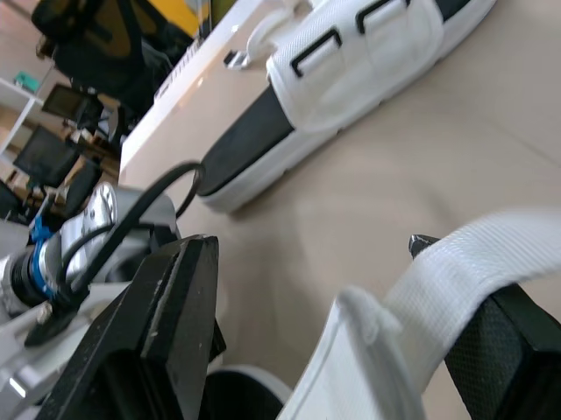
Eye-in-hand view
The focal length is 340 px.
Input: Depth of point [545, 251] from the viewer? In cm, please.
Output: The camera is 6.7 cm from point [545, 251].
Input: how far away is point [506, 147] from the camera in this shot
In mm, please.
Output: Estimated at 164 mm.
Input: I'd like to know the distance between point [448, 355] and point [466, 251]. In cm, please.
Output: Just about 2.4 cm.
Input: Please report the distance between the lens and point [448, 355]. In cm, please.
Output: 7.6 cm, roughly.
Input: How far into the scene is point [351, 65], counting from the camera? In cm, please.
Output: Its depth is about 19.8 cm.
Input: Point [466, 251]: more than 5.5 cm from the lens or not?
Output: yes
